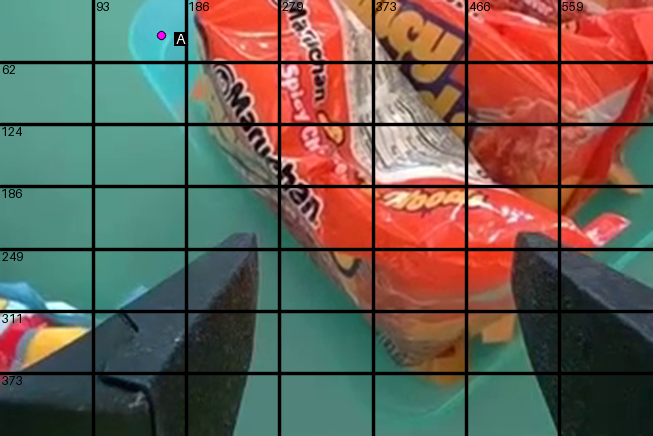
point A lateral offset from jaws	Left: 8.2 cm
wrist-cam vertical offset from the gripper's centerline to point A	Up: 1.6 cm
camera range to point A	24.7 cm
